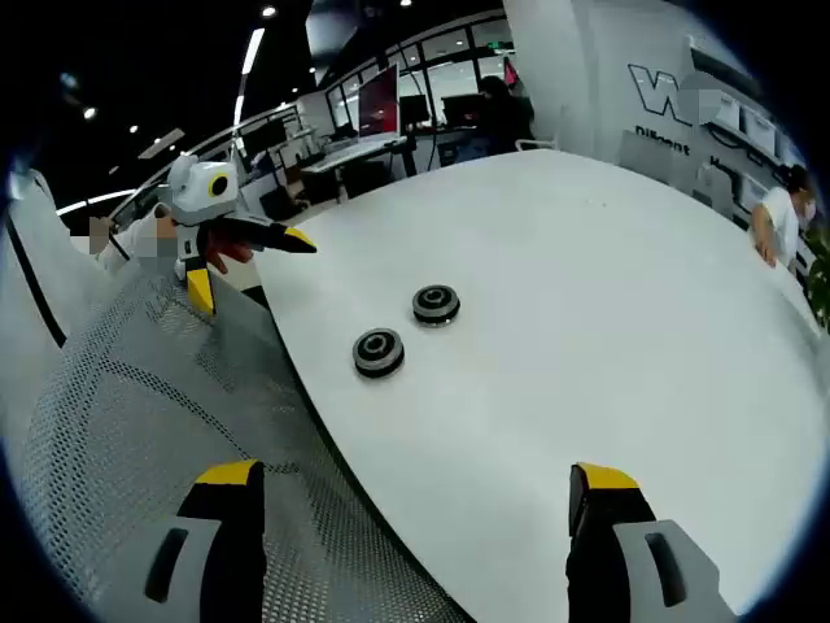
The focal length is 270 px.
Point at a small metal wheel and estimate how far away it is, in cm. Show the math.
Location: (379, 349)
Endpoints: (354, 359), (403, 346)
Apparent span = sqrt((403 - 354)^2 + (359 - 346)^2) = 51 px
Actual span ≈ 4.2 cm
Depth = focal length * actual span / apparent span = 270 * 4.2 / 51 = 22.2 cm
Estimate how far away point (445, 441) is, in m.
0.170
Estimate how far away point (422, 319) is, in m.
0.245
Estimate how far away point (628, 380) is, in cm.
17.0
